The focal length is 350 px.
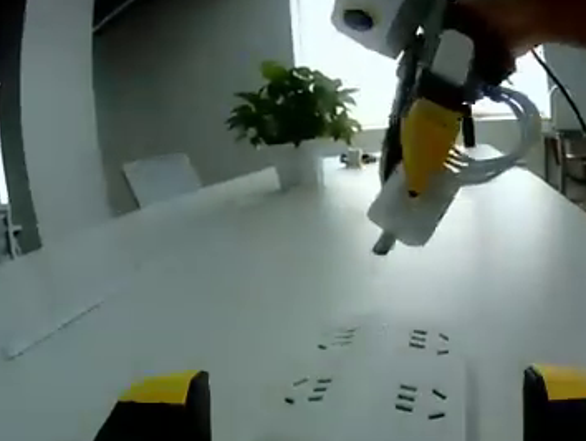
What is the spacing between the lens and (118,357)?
0.251 metres

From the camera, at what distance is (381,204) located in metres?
0.199

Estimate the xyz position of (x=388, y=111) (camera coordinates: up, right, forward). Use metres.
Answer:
(0.745, 0.634, 2.249)

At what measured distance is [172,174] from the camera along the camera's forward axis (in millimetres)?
1538

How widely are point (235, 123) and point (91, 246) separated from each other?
0.526 metres

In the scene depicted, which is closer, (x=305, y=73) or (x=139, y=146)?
(x=305, y=73)

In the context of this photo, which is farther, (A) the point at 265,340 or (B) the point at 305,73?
(B) the point at 305,73

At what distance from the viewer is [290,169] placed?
0.939 metres

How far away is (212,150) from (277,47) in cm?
96.4

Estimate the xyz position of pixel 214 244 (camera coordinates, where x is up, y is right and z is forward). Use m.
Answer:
(-0.037, -0.123, 0.536)

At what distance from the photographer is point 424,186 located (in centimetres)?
16.9

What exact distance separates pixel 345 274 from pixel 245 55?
2.550 meters

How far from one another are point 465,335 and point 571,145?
7.290 ft

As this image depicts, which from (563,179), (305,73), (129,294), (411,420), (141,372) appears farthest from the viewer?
(563,179)

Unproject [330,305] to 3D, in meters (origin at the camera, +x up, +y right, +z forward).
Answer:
(-0.071, 0.030, 0.287)

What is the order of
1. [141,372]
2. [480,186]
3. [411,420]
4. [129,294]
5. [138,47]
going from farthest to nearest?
[138,47] → [480,186] → [129,294] → [141,372] → [411,420]

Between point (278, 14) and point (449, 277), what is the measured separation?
258.4 cm

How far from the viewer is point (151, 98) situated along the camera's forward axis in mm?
2926

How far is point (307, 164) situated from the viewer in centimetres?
92.5

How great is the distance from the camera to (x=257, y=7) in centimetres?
235.4

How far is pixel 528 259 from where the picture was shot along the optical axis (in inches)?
11.07

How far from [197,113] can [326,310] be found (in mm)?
2787

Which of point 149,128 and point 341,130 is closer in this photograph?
point 341,130
